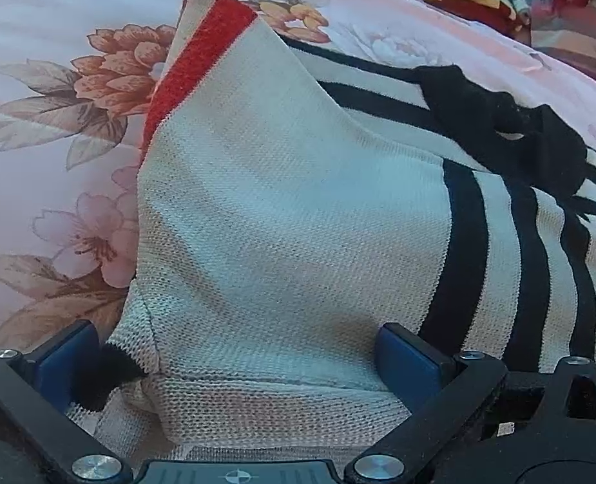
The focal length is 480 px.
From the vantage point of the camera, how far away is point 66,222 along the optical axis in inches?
6.53

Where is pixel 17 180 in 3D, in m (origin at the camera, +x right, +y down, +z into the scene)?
(-0.112, -0.024, 0.168)

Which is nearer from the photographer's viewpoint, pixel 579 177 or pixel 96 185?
pixel 96 185

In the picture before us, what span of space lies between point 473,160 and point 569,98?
224mm

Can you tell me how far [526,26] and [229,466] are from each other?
55.87 inches

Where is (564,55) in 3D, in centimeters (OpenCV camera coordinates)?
(74.7, -49.0, 110.3)

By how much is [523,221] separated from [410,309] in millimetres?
92

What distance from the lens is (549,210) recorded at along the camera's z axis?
227 millimetres

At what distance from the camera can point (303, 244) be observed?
0.164 metres

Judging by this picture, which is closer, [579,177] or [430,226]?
[430,226]

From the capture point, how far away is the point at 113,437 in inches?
4.65

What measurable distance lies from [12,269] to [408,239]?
0.144 meters

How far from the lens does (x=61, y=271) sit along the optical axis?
0.154 meters

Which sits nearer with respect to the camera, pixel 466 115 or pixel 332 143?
pixel 332 143

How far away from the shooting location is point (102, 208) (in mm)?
175

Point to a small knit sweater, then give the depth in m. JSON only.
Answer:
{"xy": [271, 218], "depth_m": 0.168}

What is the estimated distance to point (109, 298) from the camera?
0.155 m

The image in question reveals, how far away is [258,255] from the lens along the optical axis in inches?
6.16
